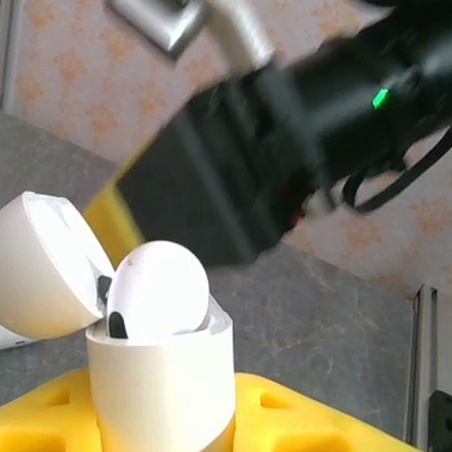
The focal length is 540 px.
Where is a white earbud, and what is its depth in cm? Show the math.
Position in the image: (159, 290)
Endpoints: (109, 292), (208, 292)
Apparent size = 208 - 109 = 99 px
Actual size ~ 1.4 cm
Depth = focal length * actual size / apparent size = 540 * 1.4 / 99 = 7.6 cm
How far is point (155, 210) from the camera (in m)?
0.183
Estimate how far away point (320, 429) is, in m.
0.069
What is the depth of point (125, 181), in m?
0.182
